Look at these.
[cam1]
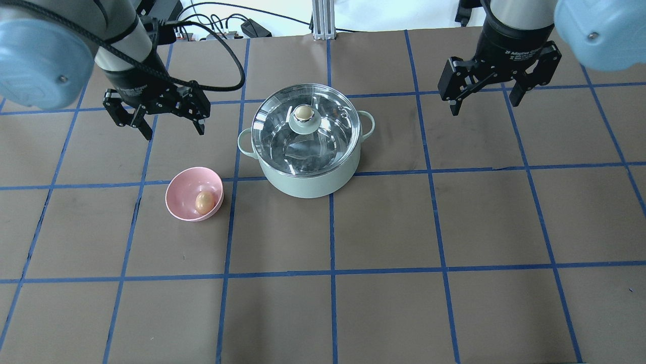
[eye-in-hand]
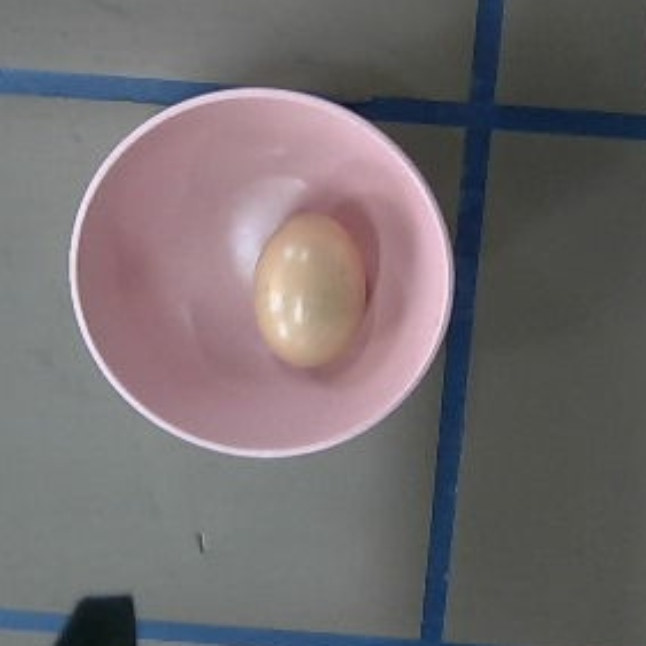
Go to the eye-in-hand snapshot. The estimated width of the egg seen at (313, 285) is 42mm.
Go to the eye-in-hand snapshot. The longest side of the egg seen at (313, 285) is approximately 60mm.
